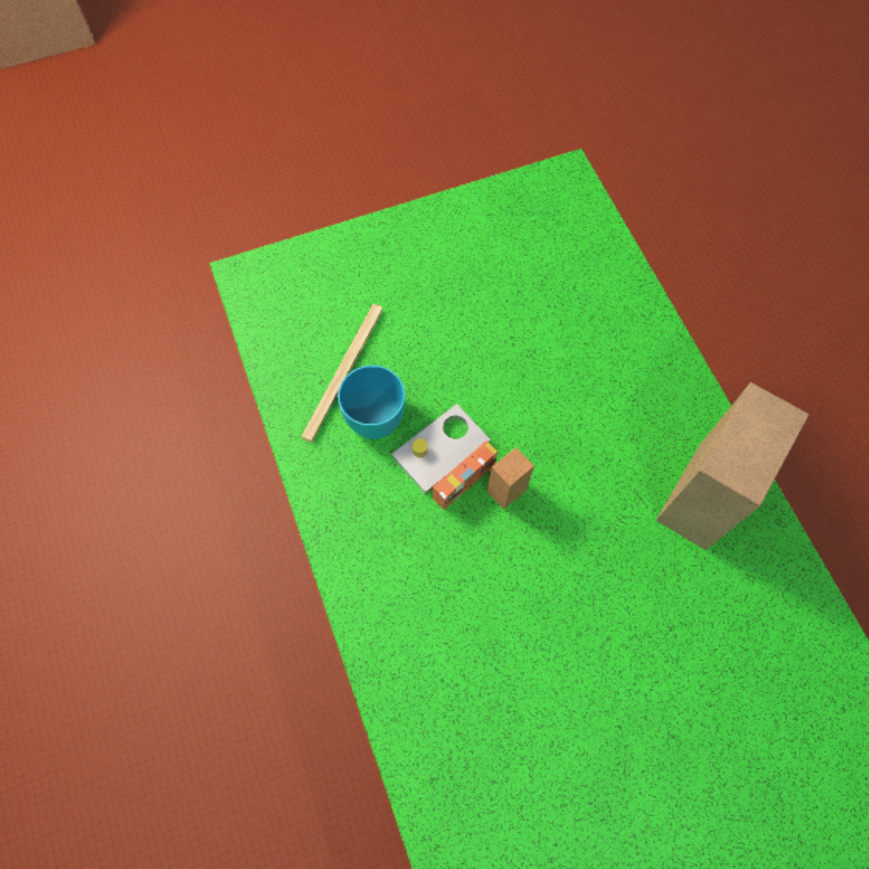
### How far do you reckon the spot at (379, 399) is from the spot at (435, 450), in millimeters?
113 mm

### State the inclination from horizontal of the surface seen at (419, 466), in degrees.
1 degree

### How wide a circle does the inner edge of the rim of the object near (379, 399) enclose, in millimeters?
85 mm

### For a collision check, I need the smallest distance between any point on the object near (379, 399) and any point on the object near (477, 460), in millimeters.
102 mm

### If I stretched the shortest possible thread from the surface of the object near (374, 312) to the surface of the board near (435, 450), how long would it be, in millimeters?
112 mm

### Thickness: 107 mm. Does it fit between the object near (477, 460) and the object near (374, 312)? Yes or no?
yes

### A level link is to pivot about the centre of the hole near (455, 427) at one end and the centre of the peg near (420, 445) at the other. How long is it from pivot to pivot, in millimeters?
60 mm

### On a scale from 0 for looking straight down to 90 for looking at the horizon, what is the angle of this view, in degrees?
23 degrees

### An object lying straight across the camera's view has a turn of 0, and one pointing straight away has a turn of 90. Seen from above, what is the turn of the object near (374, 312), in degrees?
67 degrees

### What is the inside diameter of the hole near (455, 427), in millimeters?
36 mm

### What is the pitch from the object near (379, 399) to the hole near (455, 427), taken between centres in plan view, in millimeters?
117 mm

